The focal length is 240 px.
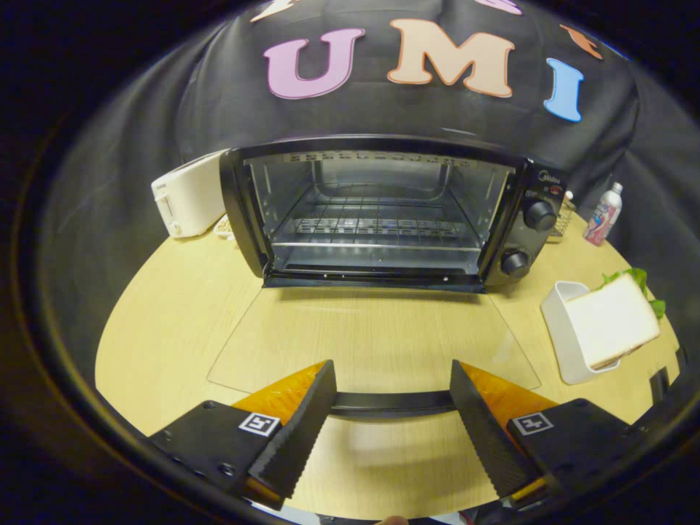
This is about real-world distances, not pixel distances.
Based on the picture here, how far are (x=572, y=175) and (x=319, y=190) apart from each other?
2.805 feet

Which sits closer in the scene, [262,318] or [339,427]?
[339,427]

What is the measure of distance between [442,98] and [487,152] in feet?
1.723

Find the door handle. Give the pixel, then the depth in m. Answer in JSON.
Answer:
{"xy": [392, 402], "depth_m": 0.148}

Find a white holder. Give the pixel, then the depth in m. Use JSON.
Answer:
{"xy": [565, 343], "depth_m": 0.165}

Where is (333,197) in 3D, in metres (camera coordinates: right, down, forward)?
(-0.033, -0.132, 0.410)

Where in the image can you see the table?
(168,320)

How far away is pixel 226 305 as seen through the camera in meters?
0.291

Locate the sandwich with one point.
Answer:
(614, 320)

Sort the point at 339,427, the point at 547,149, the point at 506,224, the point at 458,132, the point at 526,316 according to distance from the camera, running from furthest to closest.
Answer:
the point at 547,149
the point at 458,132
the point at 526,316
the point at 506,224
the point at 339,427

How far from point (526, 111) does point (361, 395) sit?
33.69 inches

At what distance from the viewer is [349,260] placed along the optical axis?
0.937 feet

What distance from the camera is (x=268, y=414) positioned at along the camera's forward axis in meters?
0.078

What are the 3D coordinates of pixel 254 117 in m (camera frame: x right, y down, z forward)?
(-0.320, -0.496, 0.549)

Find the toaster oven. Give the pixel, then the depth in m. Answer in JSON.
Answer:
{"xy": [384, 212], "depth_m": 0.371}

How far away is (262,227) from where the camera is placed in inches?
9.77

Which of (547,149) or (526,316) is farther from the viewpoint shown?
(547,149)

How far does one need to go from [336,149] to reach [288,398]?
0.646 ft

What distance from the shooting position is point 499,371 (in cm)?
18.4

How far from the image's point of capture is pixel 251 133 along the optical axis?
1.929ft

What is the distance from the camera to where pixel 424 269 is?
0.874 ft

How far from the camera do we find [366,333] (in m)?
0.244
